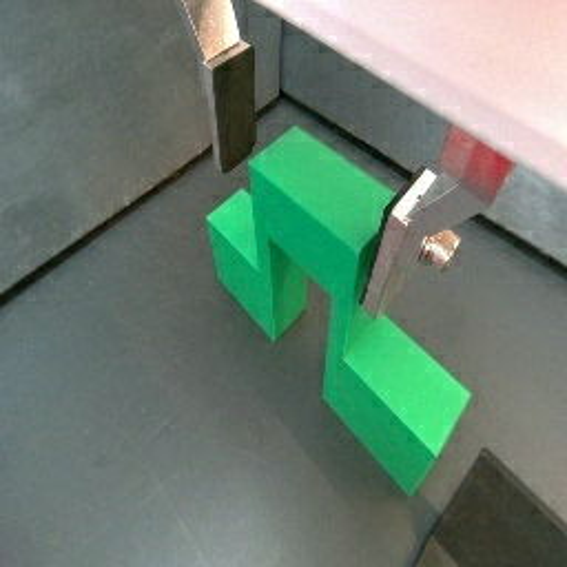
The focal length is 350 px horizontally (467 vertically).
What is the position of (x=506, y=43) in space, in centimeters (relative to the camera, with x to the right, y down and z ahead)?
(3.8, -3.0, 5.7)

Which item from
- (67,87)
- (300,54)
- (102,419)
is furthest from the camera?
(300,54)

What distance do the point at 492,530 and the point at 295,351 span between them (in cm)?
11.9

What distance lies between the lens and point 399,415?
152 mm

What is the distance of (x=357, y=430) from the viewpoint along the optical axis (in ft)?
0.620

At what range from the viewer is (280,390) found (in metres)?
0.208

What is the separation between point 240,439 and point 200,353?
0.169 feet

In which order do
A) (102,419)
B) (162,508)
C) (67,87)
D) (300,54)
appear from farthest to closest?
(300,54), (67,87), (102,419), (162,508)

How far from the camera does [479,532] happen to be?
0.491ft

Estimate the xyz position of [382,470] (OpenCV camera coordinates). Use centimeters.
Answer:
(5.6, 7.4, 18.3)

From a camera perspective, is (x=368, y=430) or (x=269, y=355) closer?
(x=368, y=430)

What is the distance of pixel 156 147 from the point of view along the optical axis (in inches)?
11.81

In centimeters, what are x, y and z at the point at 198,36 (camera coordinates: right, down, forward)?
(-3.1, -7.3, 13.4)

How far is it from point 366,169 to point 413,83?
0.815ft

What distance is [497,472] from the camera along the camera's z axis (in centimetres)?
14.6

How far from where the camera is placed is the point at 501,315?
0.228 metres

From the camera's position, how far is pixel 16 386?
0.708 ft

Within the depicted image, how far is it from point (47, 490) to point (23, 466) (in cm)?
2.0

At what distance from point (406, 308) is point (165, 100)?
239mm

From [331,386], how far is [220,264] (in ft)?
0.320

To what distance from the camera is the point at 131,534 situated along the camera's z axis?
0.173m

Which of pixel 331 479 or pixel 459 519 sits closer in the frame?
pixel 459 519
